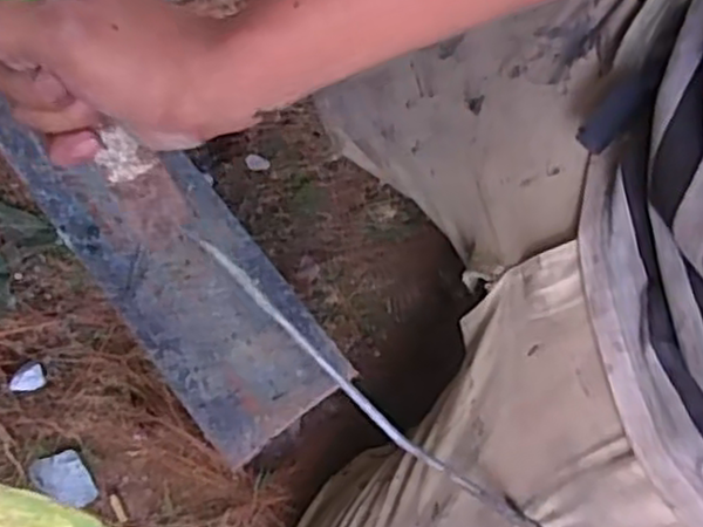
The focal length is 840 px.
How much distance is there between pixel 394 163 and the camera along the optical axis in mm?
665

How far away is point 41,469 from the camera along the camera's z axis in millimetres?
674

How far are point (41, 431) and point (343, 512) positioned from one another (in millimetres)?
281

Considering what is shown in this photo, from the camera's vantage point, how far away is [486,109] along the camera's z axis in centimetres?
56.0

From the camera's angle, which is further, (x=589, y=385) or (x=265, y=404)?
(x=265, y=404)

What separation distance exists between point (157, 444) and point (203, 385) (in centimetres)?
19.7

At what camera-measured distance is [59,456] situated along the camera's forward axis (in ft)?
2.25

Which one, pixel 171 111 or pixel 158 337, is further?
pixel 158 337

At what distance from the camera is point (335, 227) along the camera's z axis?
779 mm

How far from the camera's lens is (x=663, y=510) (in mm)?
442

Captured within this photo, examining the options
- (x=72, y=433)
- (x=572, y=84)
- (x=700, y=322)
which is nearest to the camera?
(x=700, y=322)

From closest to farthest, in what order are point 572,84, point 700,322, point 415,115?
point 700,322
point 572,84
point 415,115

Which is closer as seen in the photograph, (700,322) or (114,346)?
(700,322)

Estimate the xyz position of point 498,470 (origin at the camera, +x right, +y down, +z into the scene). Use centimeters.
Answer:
(8.4, 11.9, 48.8)

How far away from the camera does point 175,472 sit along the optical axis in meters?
0.69

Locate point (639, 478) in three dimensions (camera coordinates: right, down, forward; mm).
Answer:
(151, 113, 447)

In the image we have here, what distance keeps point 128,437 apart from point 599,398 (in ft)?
1.32

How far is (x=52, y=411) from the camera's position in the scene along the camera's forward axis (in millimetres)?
699

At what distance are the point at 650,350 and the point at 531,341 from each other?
0.235 ft

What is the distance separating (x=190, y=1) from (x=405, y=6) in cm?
50.7

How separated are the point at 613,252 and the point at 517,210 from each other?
0.08 m

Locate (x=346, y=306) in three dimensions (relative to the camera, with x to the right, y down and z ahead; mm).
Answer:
(-5, 38, 755)

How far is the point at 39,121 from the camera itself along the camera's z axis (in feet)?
1.22
